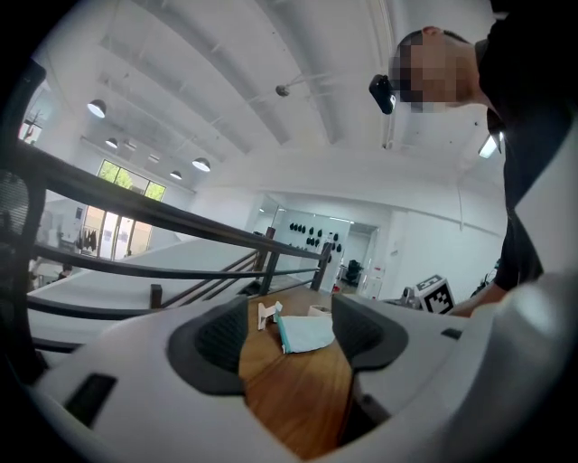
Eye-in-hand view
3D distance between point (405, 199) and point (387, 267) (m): 1.5
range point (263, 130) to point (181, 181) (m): 4.8
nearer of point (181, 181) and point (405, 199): point (405, 199)
